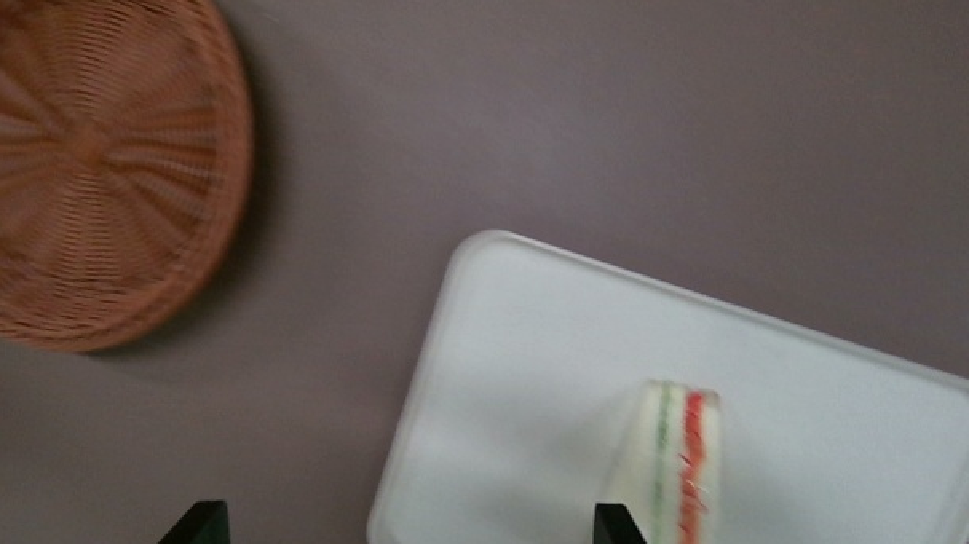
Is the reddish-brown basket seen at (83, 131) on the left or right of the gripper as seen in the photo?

left

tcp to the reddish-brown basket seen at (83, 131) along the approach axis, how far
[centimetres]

roughly 32.5cm

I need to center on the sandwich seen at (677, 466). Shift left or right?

right

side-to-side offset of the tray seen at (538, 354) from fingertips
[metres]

0.067m to the right

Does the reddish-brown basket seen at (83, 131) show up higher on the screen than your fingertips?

yes

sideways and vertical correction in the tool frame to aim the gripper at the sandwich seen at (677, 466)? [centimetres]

16.2cm to the right; 9.7cm down

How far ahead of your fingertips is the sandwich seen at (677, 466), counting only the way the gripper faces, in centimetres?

roughly 25.0cm

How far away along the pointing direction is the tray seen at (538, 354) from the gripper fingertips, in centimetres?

roughly 27.3cm

